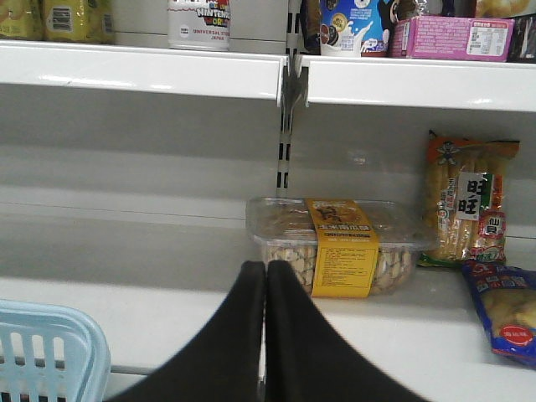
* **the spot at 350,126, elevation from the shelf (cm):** 19.0
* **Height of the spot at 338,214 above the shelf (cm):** 9.5
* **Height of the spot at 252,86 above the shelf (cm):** 27.8
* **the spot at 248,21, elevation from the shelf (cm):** 34.1
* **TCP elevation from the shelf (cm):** 23.9
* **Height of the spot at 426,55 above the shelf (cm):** 30.4
